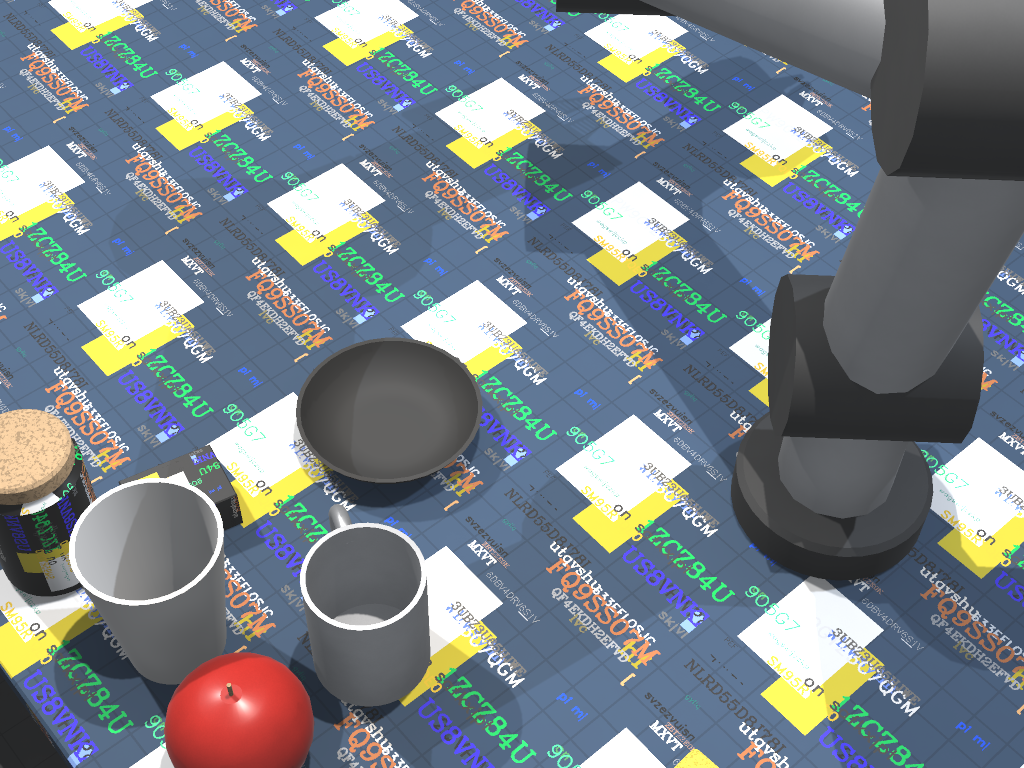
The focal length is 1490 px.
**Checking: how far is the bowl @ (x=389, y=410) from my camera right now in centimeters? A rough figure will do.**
Around 103 cm.

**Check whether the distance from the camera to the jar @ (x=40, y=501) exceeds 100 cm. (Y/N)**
N

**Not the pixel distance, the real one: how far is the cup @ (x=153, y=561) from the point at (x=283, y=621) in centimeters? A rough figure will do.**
Somewhere around 9 cm.

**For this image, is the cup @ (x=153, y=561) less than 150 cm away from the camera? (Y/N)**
Y

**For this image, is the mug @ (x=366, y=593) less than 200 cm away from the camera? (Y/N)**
Y

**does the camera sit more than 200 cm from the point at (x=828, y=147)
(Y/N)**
N

